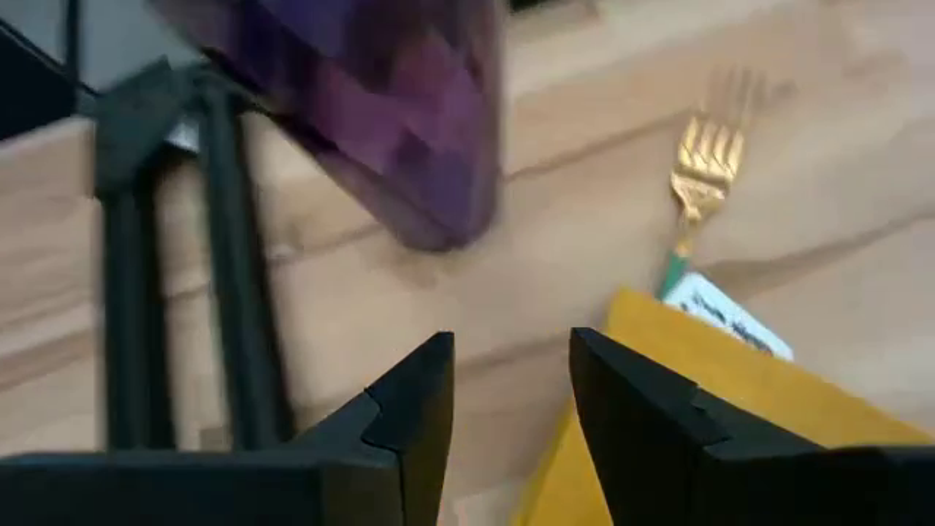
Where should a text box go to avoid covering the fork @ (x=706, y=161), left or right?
Left.
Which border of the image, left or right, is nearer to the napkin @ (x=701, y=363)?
Right.
